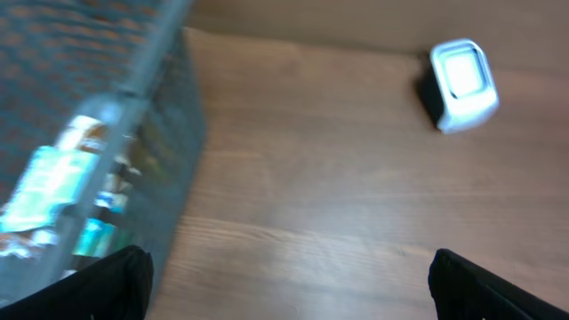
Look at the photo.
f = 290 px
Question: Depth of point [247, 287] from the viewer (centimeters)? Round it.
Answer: About 41 cm.

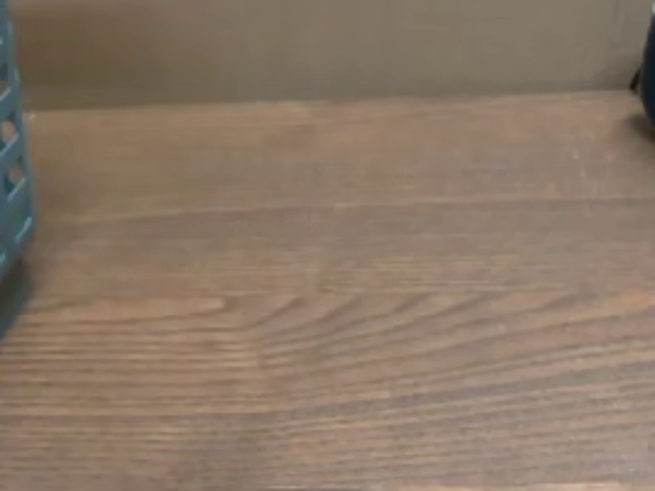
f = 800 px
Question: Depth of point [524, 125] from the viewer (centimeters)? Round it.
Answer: About 56 cm.

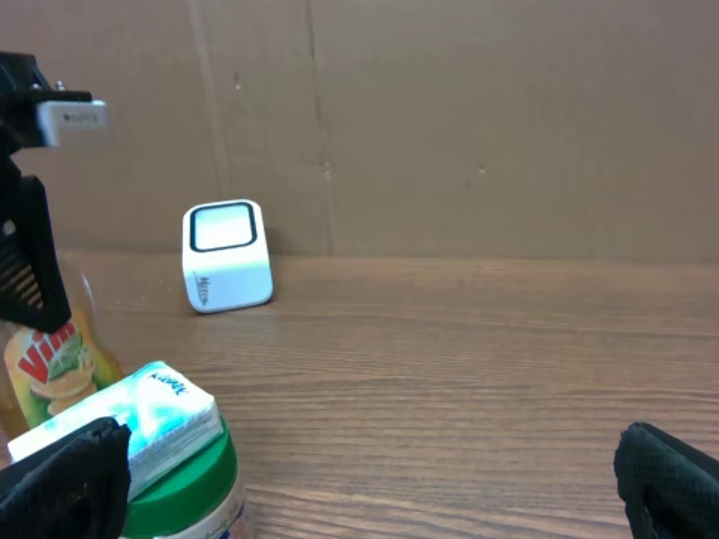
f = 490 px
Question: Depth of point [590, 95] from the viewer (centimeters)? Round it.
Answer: About 52 cm.

